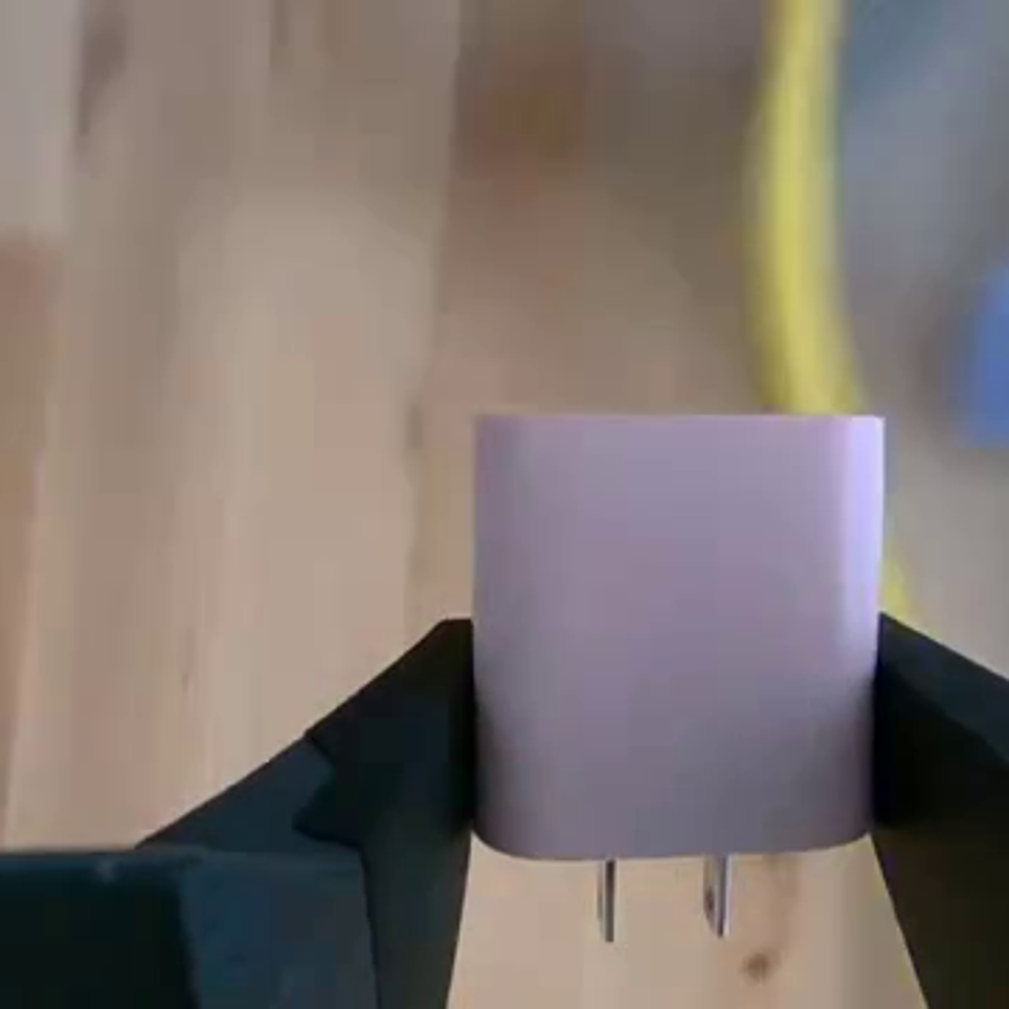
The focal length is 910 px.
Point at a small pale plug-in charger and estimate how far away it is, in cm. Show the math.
Position in the image: (674, 632)
Endpoints: (678, 416), (678, 856)
Size in pixels = 856 − 416 = 440 px
Physical size ≈ 4.0 cm
Distance from the camera = focal length × physical size / size in pixels = 910 × 4.0 / 440 = 8.3 cm
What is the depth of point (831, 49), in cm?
21.0
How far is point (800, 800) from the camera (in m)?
0.083
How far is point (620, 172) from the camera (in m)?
0.209
